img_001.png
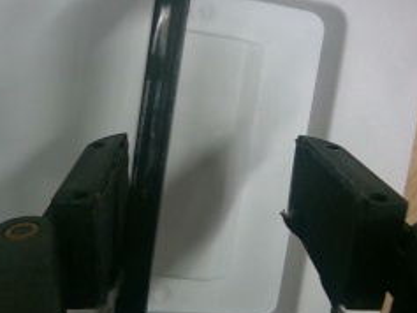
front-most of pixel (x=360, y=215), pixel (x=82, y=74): pixel (x=360, y=215)
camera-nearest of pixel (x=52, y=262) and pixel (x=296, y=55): pixel (x=52, y=262)
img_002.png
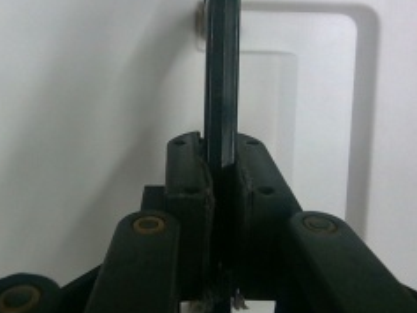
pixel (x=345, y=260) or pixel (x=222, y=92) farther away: pixel (x=222, y=92)
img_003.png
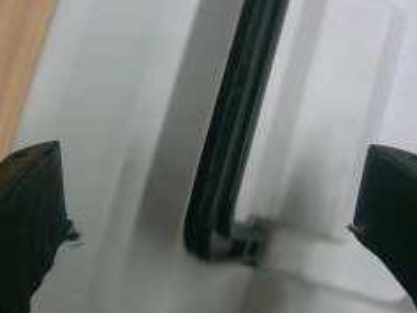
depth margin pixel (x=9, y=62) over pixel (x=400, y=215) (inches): 7.3
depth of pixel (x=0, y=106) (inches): 10.7
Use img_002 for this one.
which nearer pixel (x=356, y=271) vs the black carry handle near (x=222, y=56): pixel (x=356, y=271)
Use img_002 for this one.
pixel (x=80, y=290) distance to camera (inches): 2.6
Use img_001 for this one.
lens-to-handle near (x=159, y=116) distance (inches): 3.2
